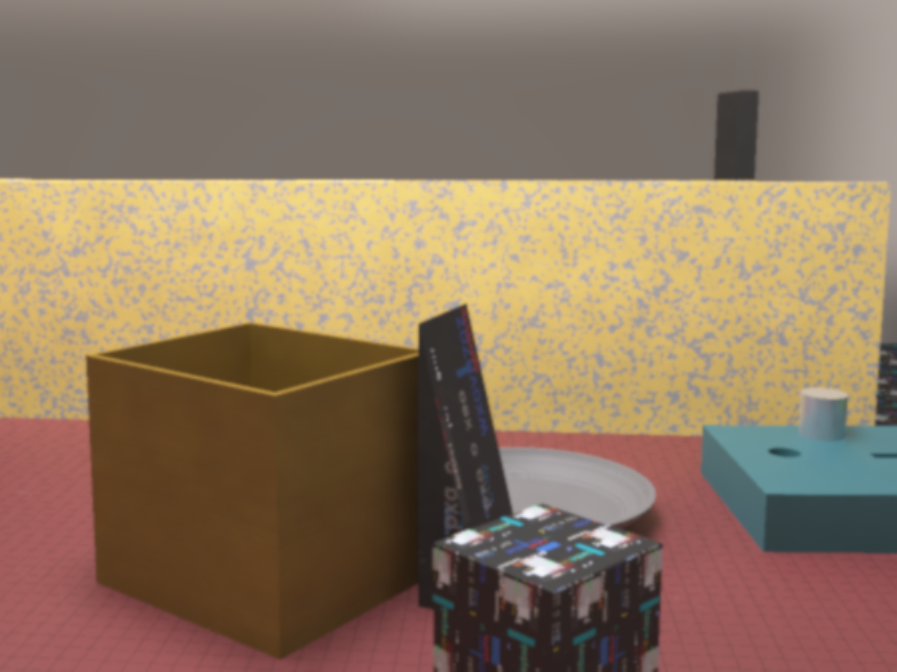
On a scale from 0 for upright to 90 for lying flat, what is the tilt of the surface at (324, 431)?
0°

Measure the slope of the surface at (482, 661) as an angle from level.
90°

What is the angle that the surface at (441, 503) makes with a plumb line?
0°

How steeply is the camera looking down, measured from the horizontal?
11°

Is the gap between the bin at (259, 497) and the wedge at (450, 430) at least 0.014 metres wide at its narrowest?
nope

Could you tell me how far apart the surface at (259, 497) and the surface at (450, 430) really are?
0.128 metres

